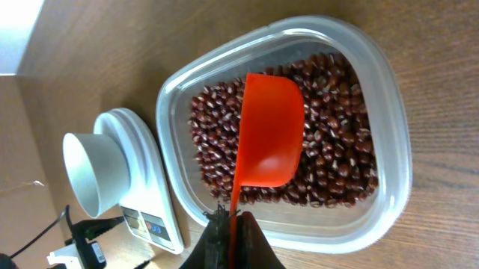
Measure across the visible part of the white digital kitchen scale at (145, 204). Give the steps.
Real span ≈ 22.0 cm
Opposite edges: (115, 109), (164, 249)
Span in the image = √((164 - 115)² + (249 - 109)²) = 148 px
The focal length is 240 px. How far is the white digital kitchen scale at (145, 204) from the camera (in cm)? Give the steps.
Distance from the camera = focal length × real span / span in the image = 240 × 22.0 / 148 = 35.7 cm
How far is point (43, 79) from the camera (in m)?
0.680
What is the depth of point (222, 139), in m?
0.182
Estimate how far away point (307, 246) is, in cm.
12.5
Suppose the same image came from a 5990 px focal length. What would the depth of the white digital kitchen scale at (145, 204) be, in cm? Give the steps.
Distance from the camera = focal length × real span / span in the image = 5990 × 22.0 / 148 = 890.4 cm
